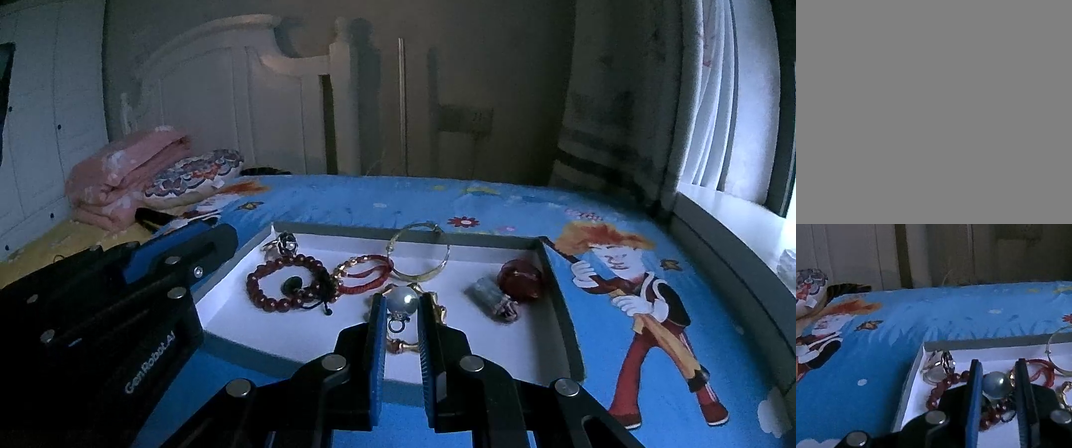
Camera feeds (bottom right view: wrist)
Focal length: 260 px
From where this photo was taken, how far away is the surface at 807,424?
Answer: 25.5 centimetres
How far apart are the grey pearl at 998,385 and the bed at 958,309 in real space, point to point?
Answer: 32.7 centimetres
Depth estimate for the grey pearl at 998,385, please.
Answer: 12.3 centimetres
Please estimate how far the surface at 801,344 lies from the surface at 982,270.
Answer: 75.5 centimetres
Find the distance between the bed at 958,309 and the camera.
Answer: 44.2 centimetres
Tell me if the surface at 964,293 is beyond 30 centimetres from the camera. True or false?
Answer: True
